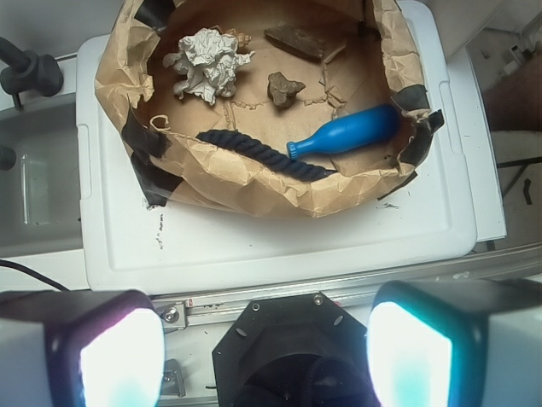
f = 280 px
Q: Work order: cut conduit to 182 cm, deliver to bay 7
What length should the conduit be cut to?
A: 182 cm
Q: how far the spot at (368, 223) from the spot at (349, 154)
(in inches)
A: 2.9
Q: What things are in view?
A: Paper bag, blue bottle-shaped object, dark rope, crumpled paper, brown stone-like lump, white lid
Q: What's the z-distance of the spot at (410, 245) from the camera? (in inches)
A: 11.5
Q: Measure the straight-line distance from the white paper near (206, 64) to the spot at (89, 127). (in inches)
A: 6.0
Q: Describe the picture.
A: An open brown paper bag patched with black tape sits on a white plastic lid, holding a blue bottle-shaped object, crumpled white paper and small brown pieces, with a dark twisted rope at its front edge.
